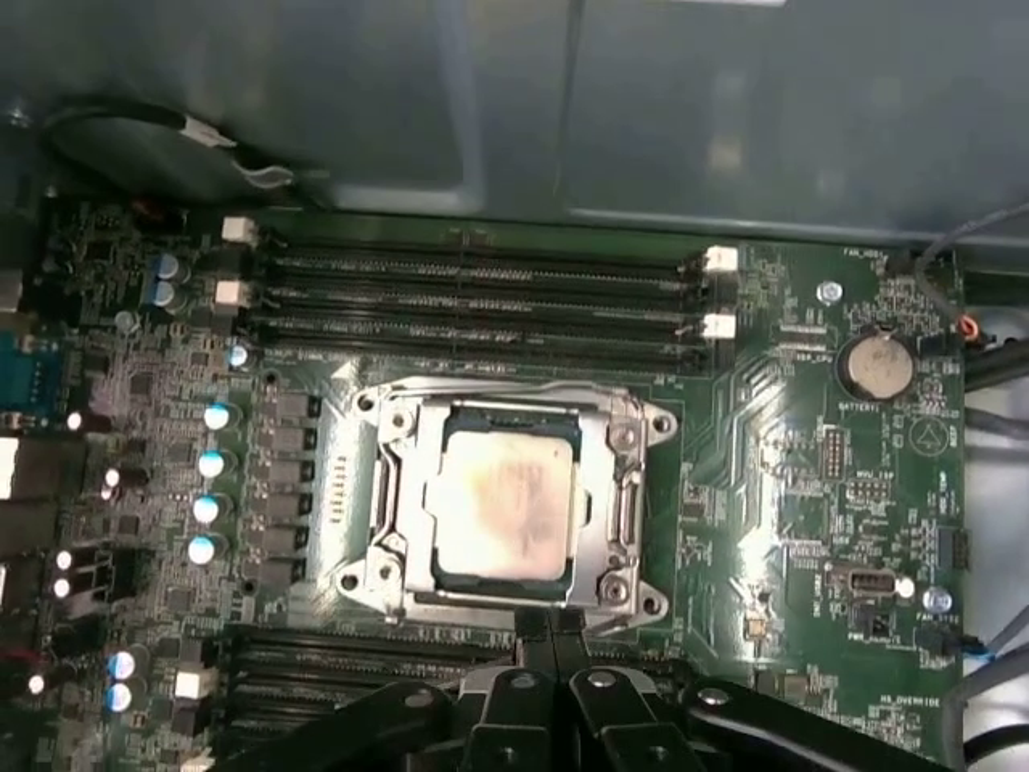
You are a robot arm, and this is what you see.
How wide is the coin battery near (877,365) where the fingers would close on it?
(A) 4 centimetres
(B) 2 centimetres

B

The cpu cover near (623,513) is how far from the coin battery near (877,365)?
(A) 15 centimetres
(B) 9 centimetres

B

